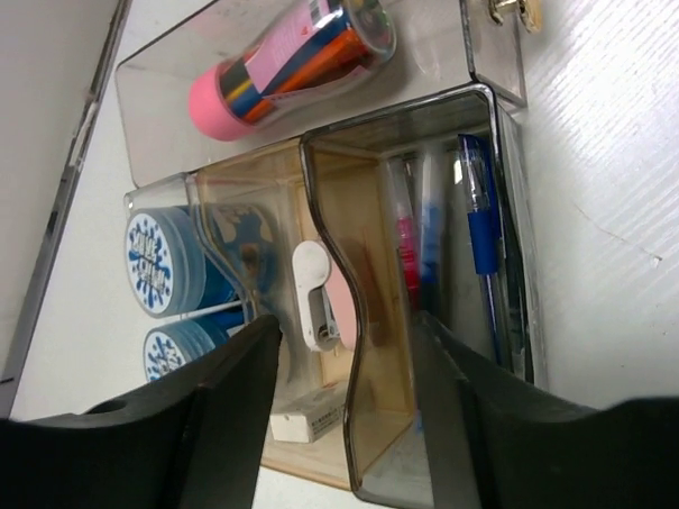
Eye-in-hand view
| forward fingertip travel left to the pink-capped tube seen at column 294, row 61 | 13 centimetres |
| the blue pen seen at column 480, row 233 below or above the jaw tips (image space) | Above |
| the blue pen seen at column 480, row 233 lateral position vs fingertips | 6 centimetres to the right |
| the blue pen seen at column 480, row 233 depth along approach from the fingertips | 6 centimetres |
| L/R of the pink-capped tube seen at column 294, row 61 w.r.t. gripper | Left |
